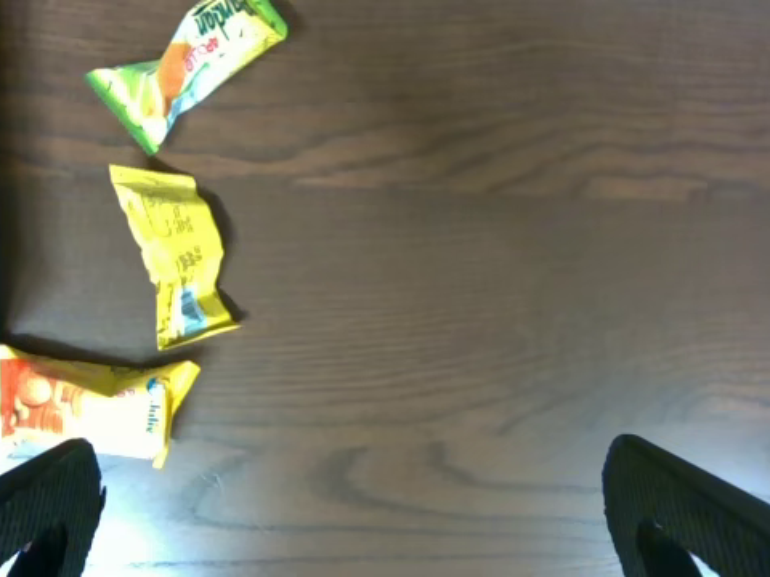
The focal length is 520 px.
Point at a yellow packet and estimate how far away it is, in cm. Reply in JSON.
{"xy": [172, 223], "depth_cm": 30.6}
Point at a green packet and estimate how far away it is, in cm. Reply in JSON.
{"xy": [228, 31], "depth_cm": 31.6}
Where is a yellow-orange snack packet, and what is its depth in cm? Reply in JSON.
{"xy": [53, 401], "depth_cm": 28.8}
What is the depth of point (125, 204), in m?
0.300
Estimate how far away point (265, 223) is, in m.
0.349
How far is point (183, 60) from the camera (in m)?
0.310
